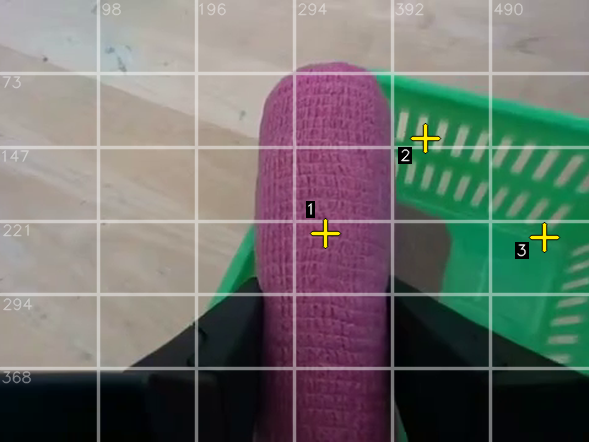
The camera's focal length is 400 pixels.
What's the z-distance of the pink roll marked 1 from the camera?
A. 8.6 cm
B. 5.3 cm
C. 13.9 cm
A.
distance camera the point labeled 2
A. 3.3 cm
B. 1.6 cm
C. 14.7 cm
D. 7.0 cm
C.
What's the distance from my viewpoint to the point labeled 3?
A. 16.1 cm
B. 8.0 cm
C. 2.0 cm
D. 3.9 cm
A.
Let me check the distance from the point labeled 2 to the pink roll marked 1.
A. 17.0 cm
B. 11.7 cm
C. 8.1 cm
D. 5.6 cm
C.
